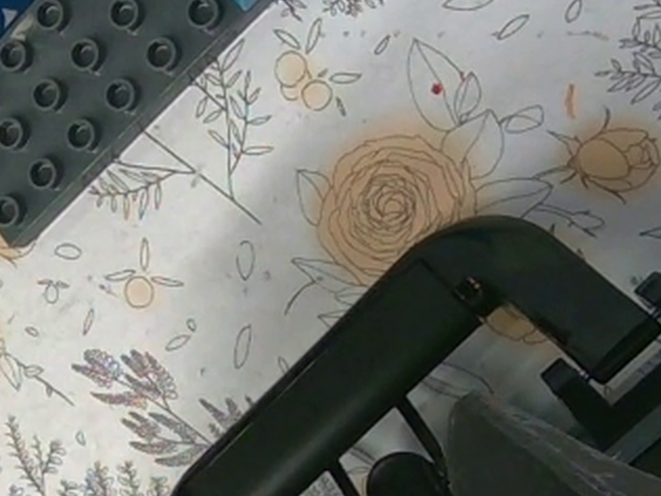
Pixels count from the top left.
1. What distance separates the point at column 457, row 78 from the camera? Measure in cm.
Its depth is about 25.0 cm.
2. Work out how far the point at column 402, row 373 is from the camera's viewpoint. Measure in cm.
The point at column 402, row 373 sits about 22.8 cm away.
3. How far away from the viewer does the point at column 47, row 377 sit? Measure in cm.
26.7 cm.
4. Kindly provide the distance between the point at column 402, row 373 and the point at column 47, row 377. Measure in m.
It comes to 0.112 m.
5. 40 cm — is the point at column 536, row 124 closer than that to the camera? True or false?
True.
